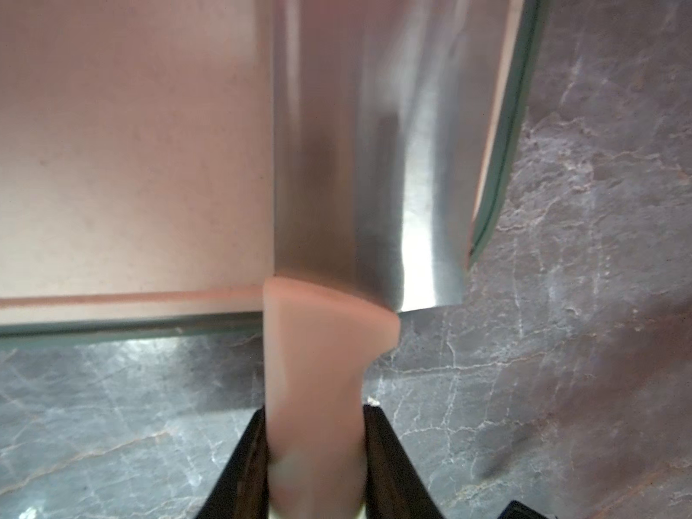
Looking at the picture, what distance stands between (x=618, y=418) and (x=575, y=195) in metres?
0.13

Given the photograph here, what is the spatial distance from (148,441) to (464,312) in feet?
0.40

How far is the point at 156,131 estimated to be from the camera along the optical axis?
6.2 centimetres

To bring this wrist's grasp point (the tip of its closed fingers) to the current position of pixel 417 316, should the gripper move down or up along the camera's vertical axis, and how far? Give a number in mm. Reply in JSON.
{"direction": "up", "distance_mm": 30}

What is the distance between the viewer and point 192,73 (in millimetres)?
60

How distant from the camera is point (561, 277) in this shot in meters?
0.12

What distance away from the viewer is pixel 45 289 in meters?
0.07

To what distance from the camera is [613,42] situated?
0.10m

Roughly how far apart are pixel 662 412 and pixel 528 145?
180 millimetres

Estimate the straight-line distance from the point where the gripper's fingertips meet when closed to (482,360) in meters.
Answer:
0.07

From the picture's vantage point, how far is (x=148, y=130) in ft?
0.20

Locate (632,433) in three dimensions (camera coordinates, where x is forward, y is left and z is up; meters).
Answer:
(0.178, -0.158, -0.090)

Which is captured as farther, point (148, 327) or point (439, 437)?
point (439, 437)

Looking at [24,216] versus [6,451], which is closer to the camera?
[24,216]

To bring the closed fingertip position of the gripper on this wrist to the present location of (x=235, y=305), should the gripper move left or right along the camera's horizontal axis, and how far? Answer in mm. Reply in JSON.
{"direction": "left", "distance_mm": 22}

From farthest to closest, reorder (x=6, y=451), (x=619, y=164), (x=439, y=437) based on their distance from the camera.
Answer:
(x=439, y=437)
(x=619, y=164)
(x=6, y=451)

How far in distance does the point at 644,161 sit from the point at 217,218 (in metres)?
0.15

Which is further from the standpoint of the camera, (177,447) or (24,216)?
(177,447)

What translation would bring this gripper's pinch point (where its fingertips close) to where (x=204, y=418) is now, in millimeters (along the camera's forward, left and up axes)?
(3, 40, -3)

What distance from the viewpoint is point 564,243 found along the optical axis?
0.12 metres

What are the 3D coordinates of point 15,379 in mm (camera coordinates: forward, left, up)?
(75, 96, -33)

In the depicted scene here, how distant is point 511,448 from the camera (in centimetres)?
15.3

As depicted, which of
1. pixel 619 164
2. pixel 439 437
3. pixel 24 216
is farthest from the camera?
pixel 439 437

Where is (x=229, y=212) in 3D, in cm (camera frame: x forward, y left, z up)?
(7.2, 3.0, 1.1)

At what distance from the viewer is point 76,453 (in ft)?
0.29

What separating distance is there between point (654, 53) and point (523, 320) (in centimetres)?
9.1

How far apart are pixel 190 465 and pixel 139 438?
0.02 m
